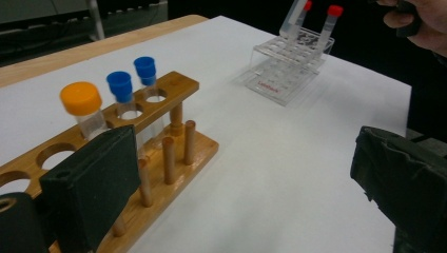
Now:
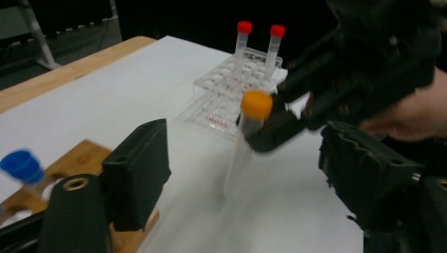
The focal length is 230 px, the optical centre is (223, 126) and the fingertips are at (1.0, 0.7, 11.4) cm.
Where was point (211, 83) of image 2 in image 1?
[269, 51]
